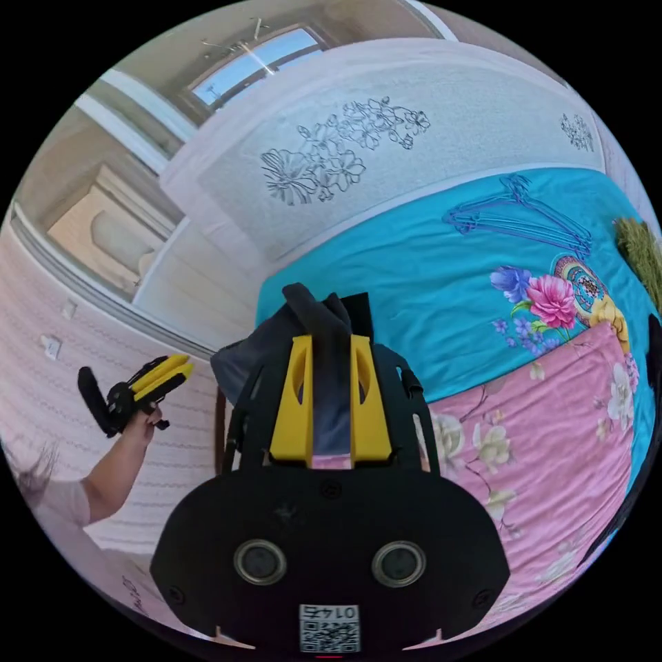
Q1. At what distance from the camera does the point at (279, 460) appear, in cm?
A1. Approximately 5.7 centimeters.

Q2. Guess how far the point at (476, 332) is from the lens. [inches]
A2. Looks like 11.0 inches.

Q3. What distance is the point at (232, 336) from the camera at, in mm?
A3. It's 1128 millimeters away.

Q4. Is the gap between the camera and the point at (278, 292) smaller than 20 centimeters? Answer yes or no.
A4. no

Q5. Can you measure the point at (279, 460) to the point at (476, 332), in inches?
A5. It comes to 13.8 inches.

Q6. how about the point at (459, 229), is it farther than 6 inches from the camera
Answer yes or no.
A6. yes

